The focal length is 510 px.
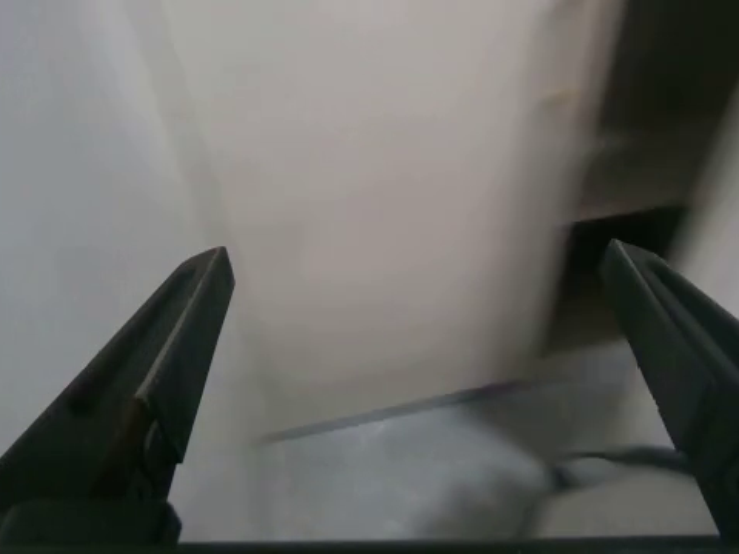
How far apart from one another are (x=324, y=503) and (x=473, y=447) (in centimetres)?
26.3

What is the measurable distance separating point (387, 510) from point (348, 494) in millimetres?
65

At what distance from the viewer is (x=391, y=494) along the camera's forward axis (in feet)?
2.595

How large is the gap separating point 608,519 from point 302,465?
1.567 feet

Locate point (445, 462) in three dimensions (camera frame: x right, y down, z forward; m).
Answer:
(0.126, 0.307, 0.824)

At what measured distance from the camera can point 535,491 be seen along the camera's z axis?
0.785 m

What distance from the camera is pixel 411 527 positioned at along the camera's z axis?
757 millimetres

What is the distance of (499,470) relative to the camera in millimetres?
813

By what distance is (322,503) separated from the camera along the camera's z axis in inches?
30.73

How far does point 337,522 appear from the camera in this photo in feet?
2.505

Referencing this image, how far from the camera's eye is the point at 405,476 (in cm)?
80.9

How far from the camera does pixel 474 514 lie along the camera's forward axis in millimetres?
768

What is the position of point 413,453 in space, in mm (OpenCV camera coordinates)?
(74, 295, 834)

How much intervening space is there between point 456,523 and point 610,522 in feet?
1.000
